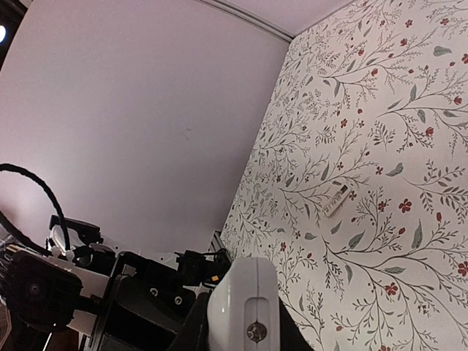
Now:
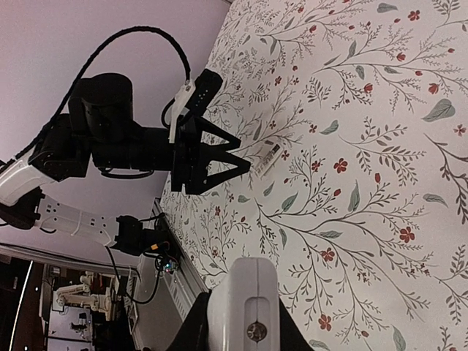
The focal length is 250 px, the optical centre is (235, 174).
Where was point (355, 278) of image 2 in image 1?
[416, 311]
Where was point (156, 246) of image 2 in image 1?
[216, 277]
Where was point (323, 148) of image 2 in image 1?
[389, 189]
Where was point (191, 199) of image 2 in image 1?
[255, 235]
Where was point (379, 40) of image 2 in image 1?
[438, 84]
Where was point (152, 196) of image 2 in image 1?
[212, 228]
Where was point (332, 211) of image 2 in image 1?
[397, 248]
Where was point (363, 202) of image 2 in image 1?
[426, 240]
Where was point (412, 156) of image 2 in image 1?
out of view
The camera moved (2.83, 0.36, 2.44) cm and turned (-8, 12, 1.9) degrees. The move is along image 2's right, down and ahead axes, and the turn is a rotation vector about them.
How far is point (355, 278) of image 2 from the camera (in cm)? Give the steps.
Same point in image 1: (416, 311)
Lens distortion: too large to triangulate
Estimated depth ≈ 20.7 cm
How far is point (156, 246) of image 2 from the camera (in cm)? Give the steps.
Same point in image 1: (216, 277)
Lens distortion: too large to triangulate
Estimated depth ≈ 54.4 cm
